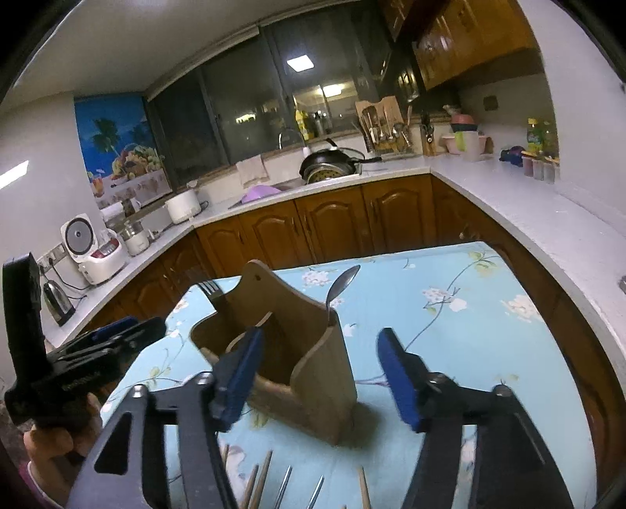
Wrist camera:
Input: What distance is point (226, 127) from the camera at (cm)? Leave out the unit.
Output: 170.0
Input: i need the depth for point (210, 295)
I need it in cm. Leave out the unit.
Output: 24.5
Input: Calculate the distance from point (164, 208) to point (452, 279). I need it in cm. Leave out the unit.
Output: 205.4
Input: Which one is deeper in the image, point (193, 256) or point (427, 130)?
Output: point (193, 256)
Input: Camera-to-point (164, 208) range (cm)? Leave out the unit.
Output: 167.2
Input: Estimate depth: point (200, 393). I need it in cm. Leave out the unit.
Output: 6.5
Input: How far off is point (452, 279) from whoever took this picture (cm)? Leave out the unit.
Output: 37.7
